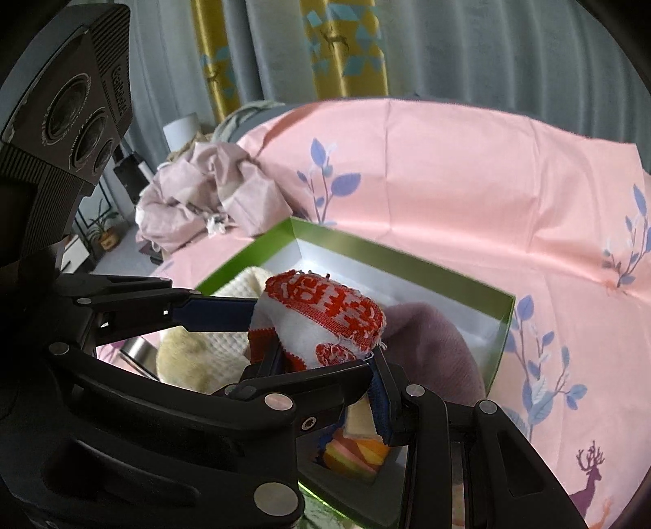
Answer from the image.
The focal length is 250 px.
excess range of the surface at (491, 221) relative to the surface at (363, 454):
7 inches
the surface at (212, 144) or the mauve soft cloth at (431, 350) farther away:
The surface at (212, 144)
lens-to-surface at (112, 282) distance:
4 inches
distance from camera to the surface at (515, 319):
9 inches
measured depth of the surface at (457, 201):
13 inches
